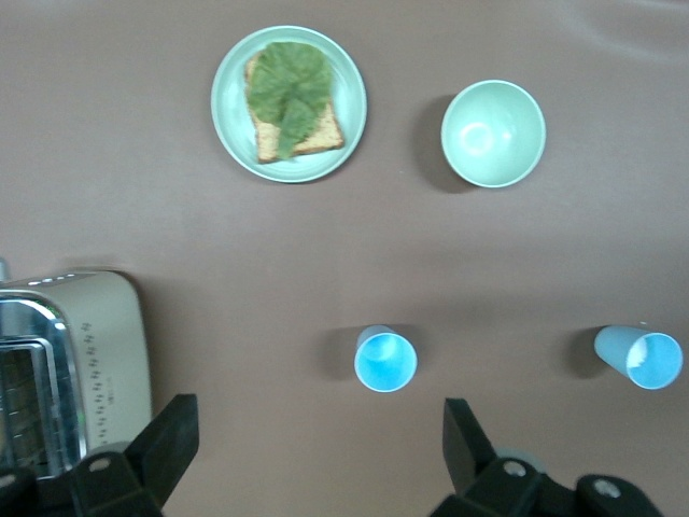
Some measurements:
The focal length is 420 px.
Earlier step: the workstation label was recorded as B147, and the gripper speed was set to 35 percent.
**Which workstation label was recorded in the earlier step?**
The recorded workstation label was B147.

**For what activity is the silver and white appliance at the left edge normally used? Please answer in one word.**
Toasting

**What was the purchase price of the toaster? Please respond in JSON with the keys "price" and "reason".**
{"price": null, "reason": "The price cannot be determined from the photograph."}

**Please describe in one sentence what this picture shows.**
The picture shows a robot's black gripper above a greyish-brown surface holding a toaster, two blue cups, a pale green bowl, and a matching plate with a slice of bread topped by a green leaf.

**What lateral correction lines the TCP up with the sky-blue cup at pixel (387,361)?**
right 65 millimetres

